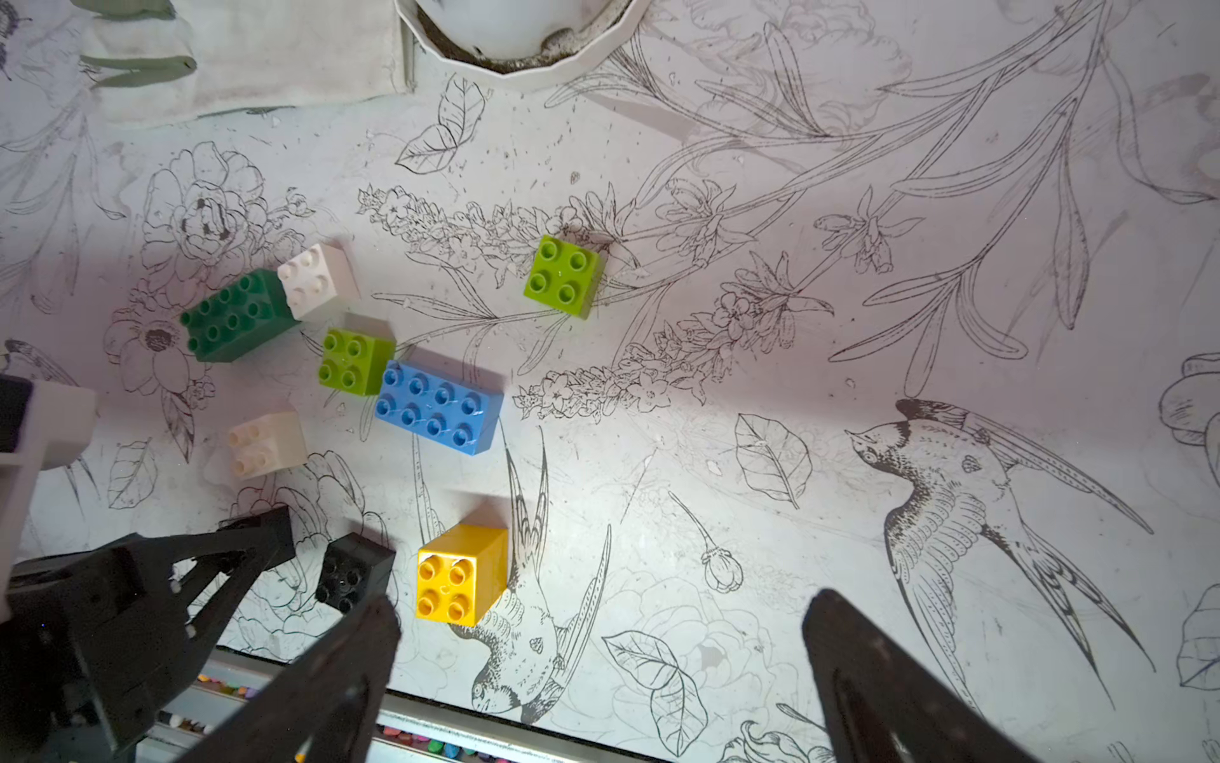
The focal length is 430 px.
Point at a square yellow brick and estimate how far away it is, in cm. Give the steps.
Location: (464, 560)
Edge pixels: (417, 574), (507, 576)
Span in the image = √((507 - 417)² + (576 - 574)²) = 90 px
Real span ≈ 4.7 cm
Depth = focal length × real span / span in the image = 430 × 4.7 / 90 = 22.5 cm
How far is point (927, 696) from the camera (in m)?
0.065
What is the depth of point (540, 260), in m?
0.219
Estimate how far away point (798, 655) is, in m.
0.213
